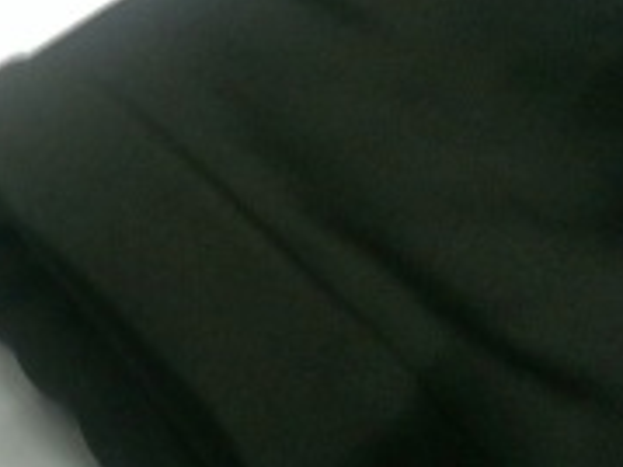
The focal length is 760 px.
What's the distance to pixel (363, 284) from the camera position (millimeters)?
about 152 mm

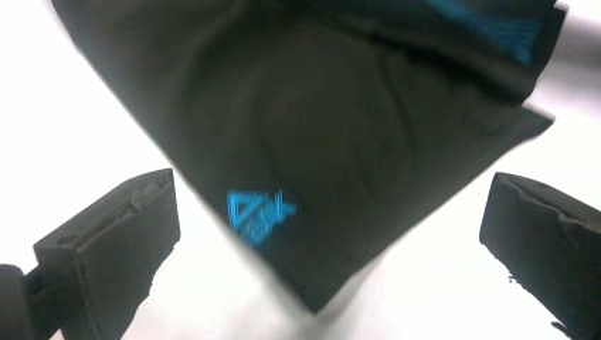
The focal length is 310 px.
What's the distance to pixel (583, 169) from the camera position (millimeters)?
about 195 mm

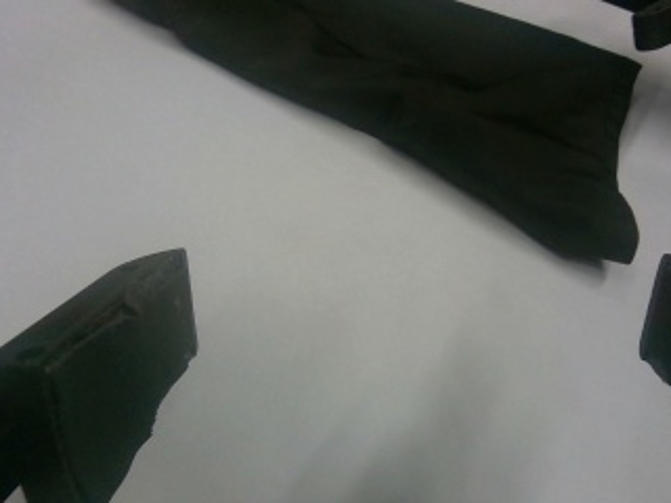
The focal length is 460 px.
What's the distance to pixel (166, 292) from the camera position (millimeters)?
about 82 mm

